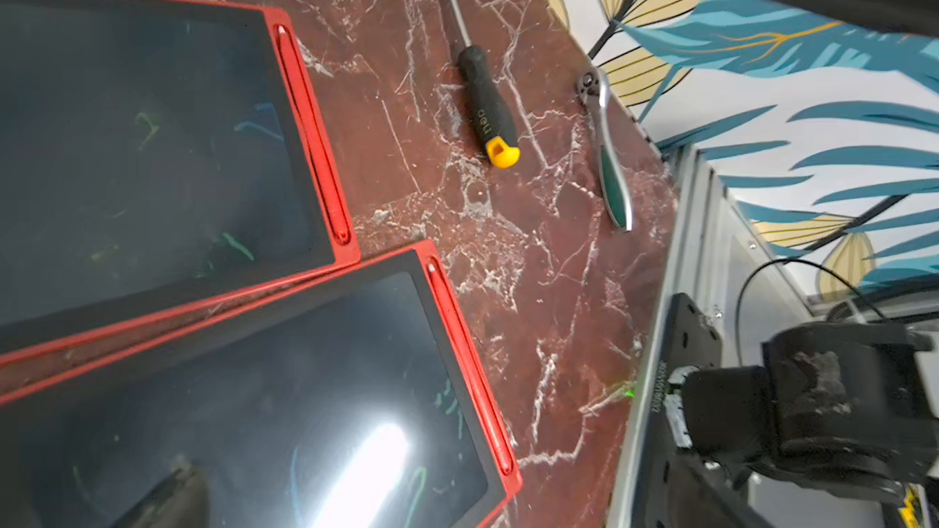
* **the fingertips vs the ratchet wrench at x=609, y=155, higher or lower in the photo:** lower
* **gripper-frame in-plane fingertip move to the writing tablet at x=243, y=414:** left 8 cm / down 7 cm
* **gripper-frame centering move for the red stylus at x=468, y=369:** right 2 cm / down 11 cm
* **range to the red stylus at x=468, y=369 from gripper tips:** 18 cm
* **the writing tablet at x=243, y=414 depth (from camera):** 20 cm
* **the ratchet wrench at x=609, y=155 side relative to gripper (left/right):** right
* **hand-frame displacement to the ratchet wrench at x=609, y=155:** right 15 cm / down 5 cm / forward 33 cm
